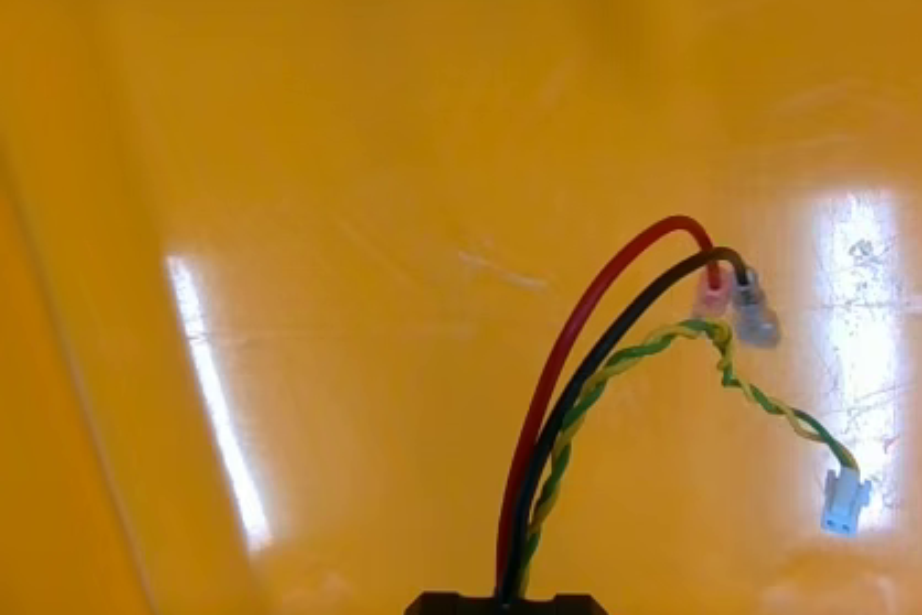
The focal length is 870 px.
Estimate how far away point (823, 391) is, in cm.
22.7
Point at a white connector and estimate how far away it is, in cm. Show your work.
Pixel: (843, 499)
Edges: (825, 497), (866, 505)
Size in pixels = √((866 - 825)² + (505 - 497)²) = 42 px
Real size ≈ 1.1 cm
Depth = focal length × real size / size in pixels = 870 × 1.1 / 42 = 22.8 cm
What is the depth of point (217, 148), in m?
0.23
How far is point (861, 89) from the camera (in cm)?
19.9
